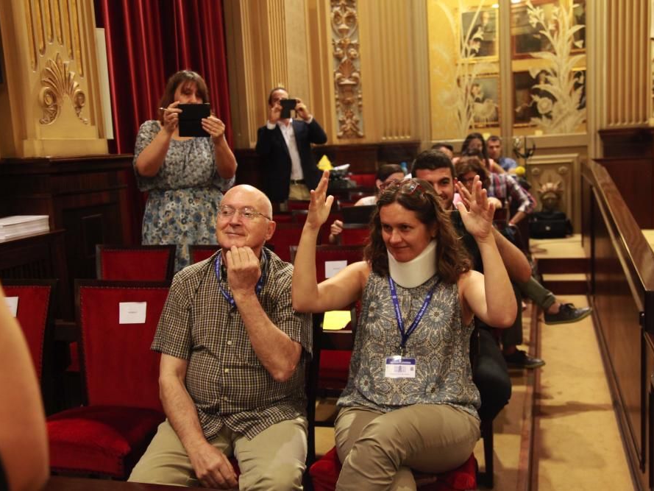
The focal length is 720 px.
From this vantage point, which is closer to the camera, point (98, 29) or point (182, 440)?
point (182, 440)

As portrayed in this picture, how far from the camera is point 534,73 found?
29.5 feet

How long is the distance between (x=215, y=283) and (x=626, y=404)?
2071 millimetres

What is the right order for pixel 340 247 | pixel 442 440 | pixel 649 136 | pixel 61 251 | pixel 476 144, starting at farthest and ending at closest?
pixel 649 136 → pixel 476 144 → pixel 61 251 → pixel 340 247 → pixel 442 440

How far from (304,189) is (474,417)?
156 inches

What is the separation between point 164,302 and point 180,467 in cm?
60

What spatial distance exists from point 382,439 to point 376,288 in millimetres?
516

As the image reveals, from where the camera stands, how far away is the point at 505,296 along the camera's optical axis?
205 cm

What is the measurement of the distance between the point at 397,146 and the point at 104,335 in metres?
6.92

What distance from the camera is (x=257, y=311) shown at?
2.06 metres

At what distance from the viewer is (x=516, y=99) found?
358 inches

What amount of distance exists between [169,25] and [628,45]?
17.6 feet

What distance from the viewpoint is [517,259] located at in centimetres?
285

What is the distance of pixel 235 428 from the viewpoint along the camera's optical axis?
2108 millimetres

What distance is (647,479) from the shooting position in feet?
8.32

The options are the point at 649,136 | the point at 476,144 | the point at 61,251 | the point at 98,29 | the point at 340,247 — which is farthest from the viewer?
the point at 649,136

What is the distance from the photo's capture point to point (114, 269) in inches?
126

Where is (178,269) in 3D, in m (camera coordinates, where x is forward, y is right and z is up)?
(3.51, -0.72, -0.11)

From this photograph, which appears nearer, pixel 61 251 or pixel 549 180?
pixel 61 251

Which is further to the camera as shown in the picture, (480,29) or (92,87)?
(480,29)

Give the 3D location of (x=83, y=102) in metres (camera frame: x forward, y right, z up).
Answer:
(4.07, -1.36, 0.80)

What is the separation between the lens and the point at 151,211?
139 inches

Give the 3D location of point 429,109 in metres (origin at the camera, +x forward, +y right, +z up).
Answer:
(9.34, 1.32, 1.76)
